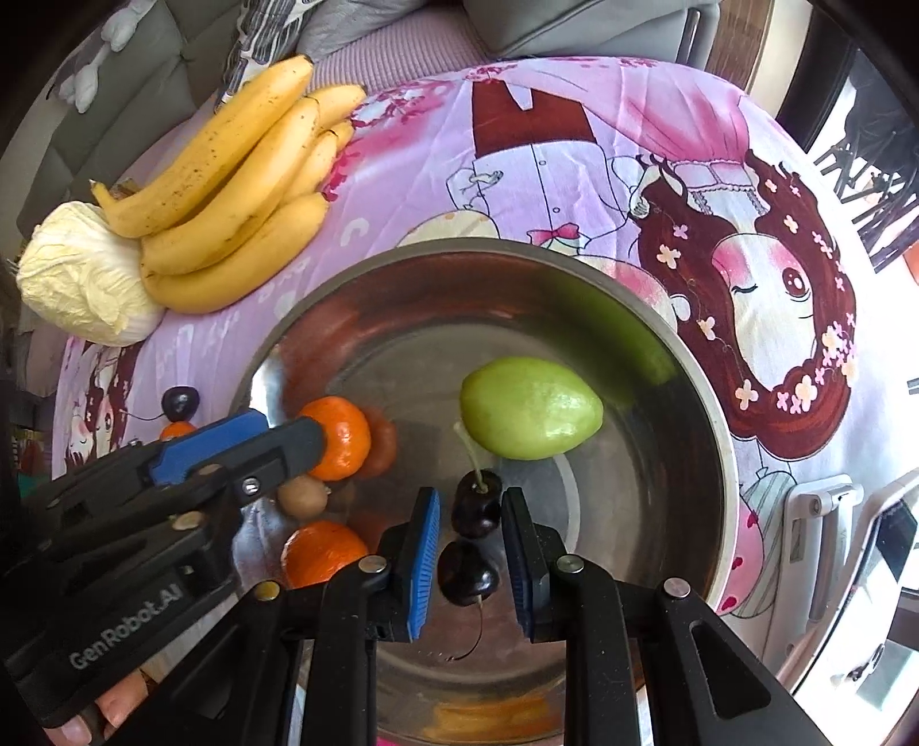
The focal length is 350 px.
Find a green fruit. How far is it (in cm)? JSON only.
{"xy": [531, 407], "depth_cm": 12.0}
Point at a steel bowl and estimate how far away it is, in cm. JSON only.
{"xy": [459, 248], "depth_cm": 13.7}
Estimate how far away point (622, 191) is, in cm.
15.9
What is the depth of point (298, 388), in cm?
16.7
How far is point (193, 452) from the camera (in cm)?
10.9
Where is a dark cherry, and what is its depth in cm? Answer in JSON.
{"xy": [476, 511], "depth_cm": 12.0}
